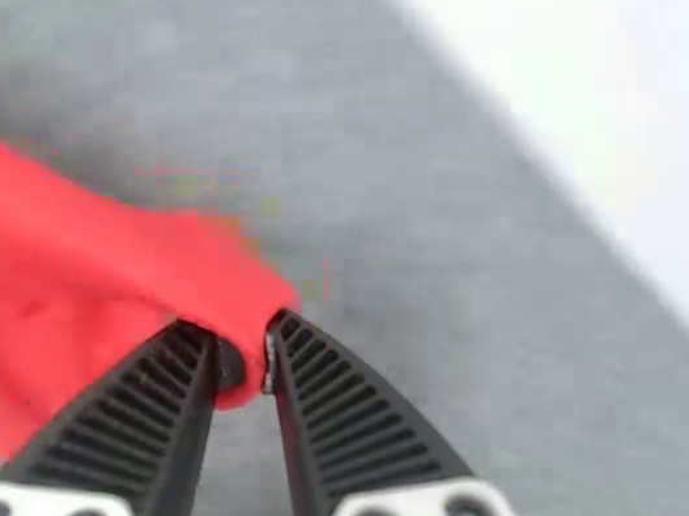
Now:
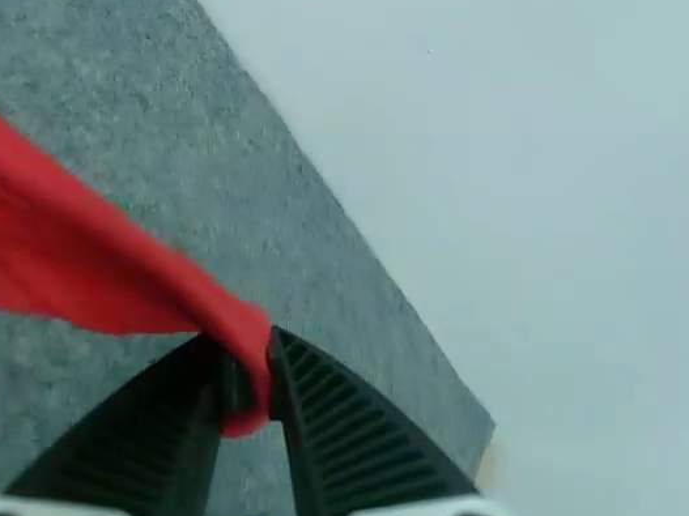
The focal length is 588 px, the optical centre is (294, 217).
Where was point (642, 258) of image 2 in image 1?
out of view
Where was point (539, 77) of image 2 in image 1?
out of view
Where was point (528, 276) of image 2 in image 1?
out of view
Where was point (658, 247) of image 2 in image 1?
out of view
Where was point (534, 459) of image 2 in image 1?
out of view
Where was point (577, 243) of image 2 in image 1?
out of view
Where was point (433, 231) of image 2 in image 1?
out of view
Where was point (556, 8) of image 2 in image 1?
out of view
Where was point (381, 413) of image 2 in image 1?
on the gripper
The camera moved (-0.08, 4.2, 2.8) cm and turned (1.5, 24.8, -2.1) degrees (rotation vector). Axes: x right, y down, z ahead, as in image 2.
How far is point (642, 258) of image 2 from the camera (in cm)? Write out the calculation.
Same point in image 1: out of view, so can't triangulate
Estimated depth: about 43.3 cm
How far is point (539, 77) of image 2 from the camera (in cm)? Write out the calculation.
Same point in image 1: out of view, so can't triangulate
Estimated depth: about 37.9 cm
